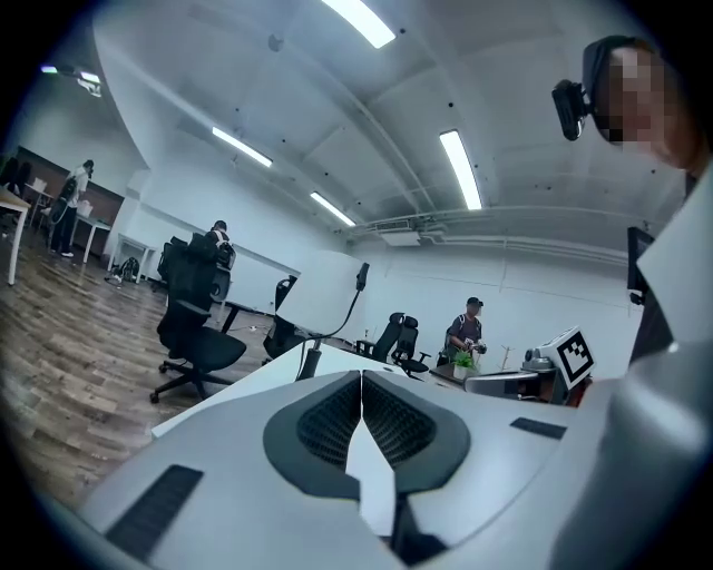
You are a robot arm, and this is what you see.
[INFO] pixel of the lamp: column 324, row 295
[INFO] the spot at column 353, row 179 ↔ the spot at column 420, row 164 distance: 1.40 m
